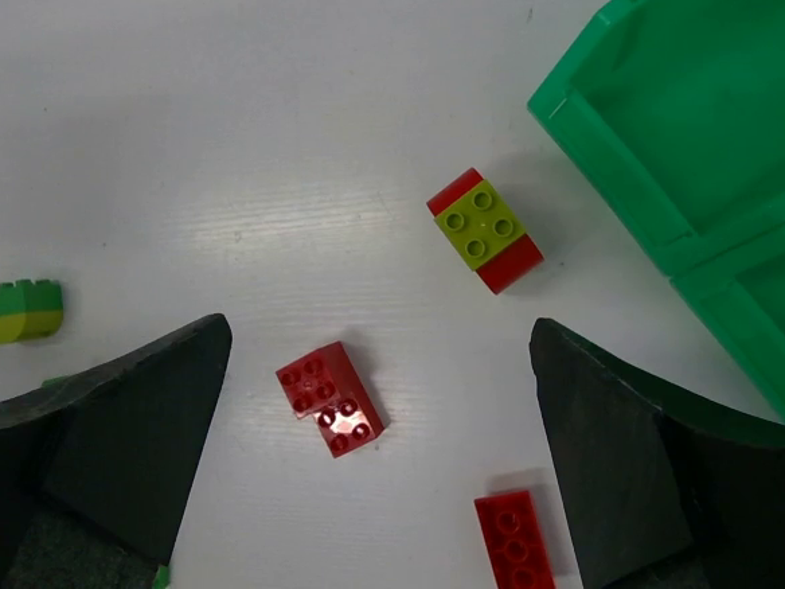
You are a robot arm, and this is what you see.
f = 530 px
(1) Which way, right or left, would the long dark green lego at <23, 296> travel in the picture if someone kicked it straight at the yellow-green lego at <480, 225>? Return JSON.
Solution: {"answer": "right"}
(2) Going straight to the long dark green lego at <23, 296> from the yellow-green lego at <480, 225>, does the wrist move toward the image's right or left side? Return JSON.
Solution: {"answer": "left"}
